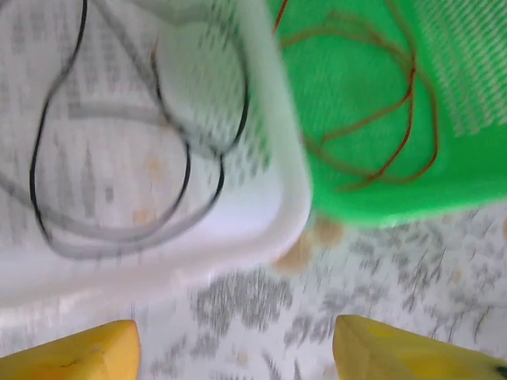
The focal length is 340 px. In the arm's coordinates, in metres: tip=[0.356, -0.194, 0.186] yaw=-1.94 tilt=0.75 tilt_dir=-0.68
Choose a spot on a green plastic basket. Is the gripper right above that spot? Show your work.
Green plastic basket: pixel (343, 79)
Where the gripper would land: (174, 311)
Error right in the picture ~ 0.154 m
Error up in the picture ~ 0.213 m
Picture right, in the arm's axes = (cos(yaw), sin(yaw)) = (cos(-1.94), sin(-1.94)) = (-0.361, -0.933)
Picture up, in the arm's axes = (-sin(yaw), cos(yaw)) = (0.933, -0.361)
Move = error right * picture right + error up * picture up = 0.154 * (-0.361, -0.933) + 0.213 * (0.933, -0.361) = (0.143, -0.221) m
Target = tip + move = (0.356, -0.194) + (0.143, -0.221) = (0.499, -0.415) m
Distance to move = sqrt(0.143**2 + (-0.221)**2) = 0.263 m
Lined up (within 0.02 m)? 0.263 >= 0.02, so no
